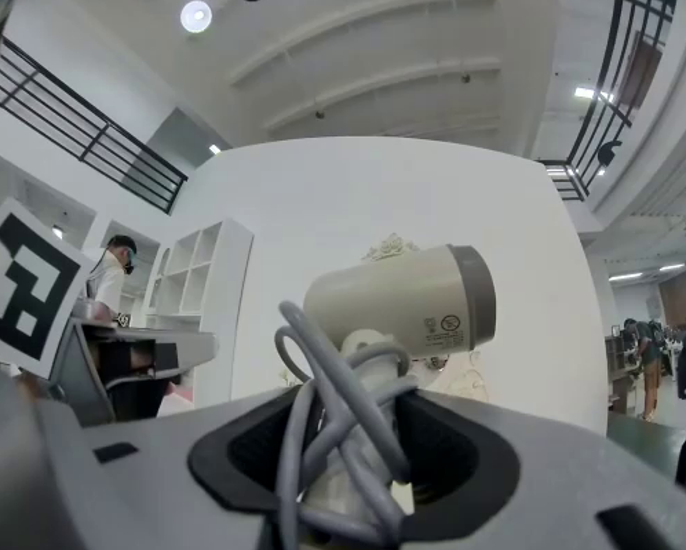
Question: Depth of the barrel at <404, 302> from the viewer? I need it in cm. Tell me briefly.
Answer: I'd say 11 centimetres.

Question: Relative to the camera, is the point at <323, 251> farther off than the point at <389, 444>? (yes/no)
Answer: yes

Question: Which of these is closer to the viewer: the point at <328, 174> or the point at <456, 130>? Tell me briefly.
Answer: The point at <328, 174> is closest.

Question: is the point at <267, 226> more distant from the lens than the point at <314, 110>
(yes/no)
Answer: no

